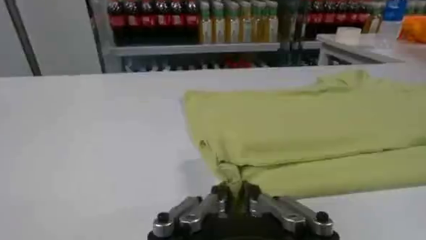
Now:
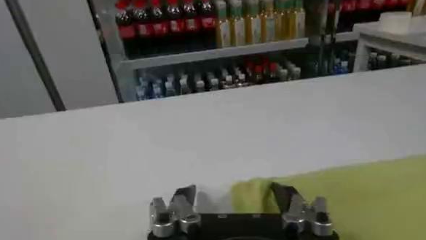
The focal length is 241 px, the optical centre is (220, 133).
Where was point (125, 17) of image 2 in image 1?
[116, 8]
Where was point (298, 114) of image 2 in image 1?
[247, 88]
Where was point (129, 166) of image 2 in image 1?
[119, 109]
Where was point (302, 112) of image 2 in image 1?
[250, 87]
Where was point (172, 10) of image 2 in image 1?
[160, 6]
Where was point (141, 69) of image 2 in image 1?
[128, 57]
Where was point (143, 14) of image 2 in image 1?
[133, 7]
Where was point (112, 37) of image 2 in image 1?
[103, 25]
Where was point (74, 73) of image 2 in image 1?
[60, 56]
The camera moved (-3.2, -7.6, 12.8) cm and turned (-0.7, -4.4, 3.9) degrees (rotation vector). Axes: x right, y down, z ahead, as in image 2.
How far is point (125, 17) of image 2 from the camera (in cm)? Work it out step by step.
Same point in image 1: (116, 8)
Lens distortion: small
Without the rotation = (116, 8) rotated by (0.7, 4.4, -3.9) degrees = (129, 15)
Shift in x = 129 - 125 = 4 px, too small to triangulate
Depth by eye ~ 104.0 cm
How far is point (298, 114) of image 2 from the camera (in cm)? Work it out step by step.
Same point in image 1: (247, 88)
Lens distortion: small
Without the rotation = (247, 88) rotated by (0.7, 4.4, -3.9) degrees = (263, 82)
Shift in x = 263 - 298 = -35 px
Pixels from centre = 263 - 220 = 43 px
Depth = (focal length * move right - pixels from centre * move ahead) / shift = (241 * (-3.2) - 43 * 12.8) / (-35) = (-771.2 - 550.4) / (-35) = -1321.6 / (-35) = 37.8 cm
